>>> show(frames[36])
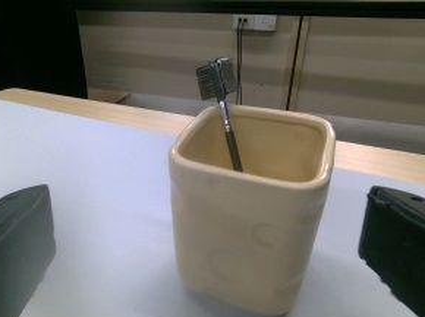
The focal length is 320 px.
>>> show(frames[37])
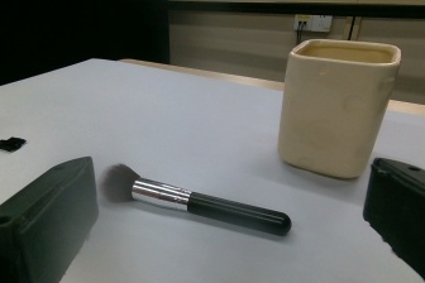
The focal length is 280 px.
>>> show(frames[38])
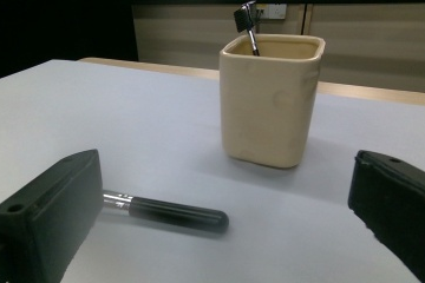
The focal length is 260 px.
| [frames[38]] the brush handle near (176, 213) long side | 8 cm. |
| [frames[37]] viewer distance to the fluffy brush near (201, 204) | 22 cm. |
